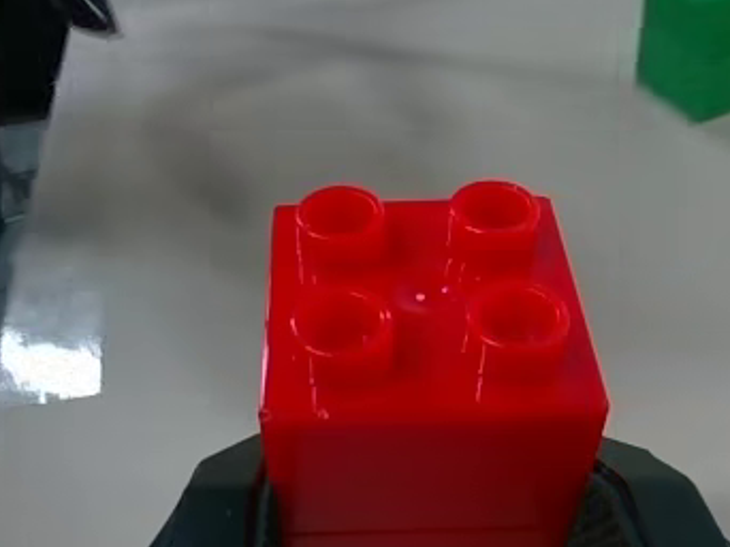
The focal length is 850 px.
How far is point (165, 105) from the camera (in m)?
0.293
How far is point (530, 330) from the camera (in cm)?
7.8
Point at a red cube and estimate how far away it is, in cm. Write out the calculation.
Location: (434, 396)
Edge pixels: (260, 400), (601, 391)
Size in the image = √((601 - 260)² + (400 - 391)²) = 341 px
Actual size ≈ 3.0 cm
Distance = focal length · actual size / size in the image = 850 · 3.0 / 341 = 7.5 cm
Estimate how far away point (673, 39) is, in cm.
23.4
